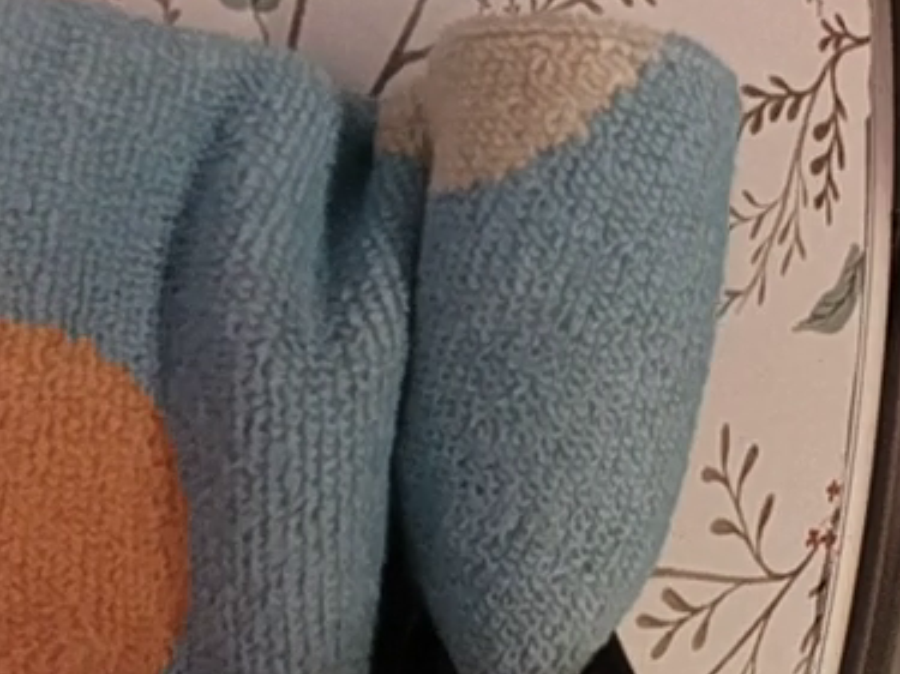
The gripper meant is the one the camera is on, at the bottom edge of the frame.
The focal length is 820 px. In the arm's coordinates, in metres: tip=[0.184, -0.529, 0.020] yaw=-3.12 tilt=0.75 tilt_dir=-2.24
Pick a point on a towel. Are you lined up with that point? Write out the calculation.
Towel: pixel (126, 305)
Going straight down, the gripper lands at: (513, 648)
Offset right in the picture ≈ -0.045 m
Offset up in the picture ≈ 0.042 m
Picture right, in the arm's axes = (cos(yaw), sin(yaw)) = (cos(-3.12), sin(-3.12)) = (-1.000, -0.022)
Picture up, in the arm's axes = (-sin(yaw), cos(yaw)) = (0.022, -1.000)
Move = offset right * picture right + offset up * picture up = -0.045 * (-1.000, -0.022) + 0.042 * (0.022, -1.000) = (0.046, -0.041) m
New position = tip + move = (0.184, -0.529) + (0.046, -0.041) = (0.230, -0.570) m
Length of the move = sqrt(0.046^2 + (-0.041)^2) = 0.062 m
Lined up (within 0.02 m)? 0.062 >= 0.02, so no
